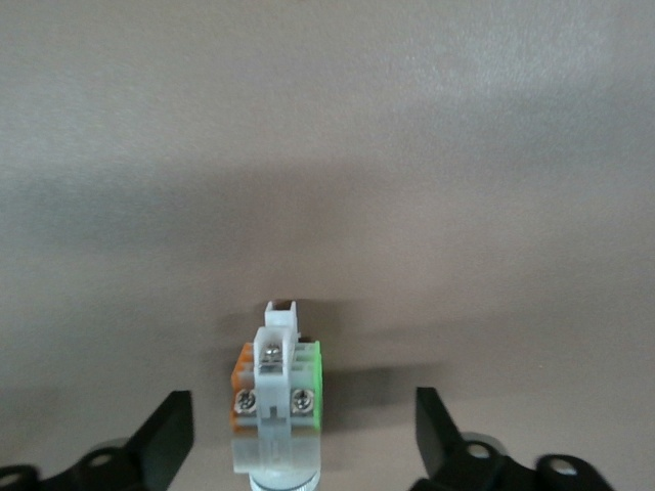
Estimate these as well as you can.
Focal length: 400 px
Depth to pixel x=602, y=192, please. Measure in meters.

0.146 m

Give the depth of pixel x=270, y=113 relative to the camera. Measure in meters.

0.137 m

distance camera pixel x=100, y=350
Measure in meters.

0.161 m

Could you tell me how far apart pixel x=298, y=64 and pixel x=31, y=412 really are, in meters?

0.181 m

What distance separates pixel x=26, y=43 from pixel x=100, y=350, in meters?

0.114 m

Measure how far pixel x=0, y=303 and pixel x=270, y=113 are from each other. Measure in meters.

0.130 m

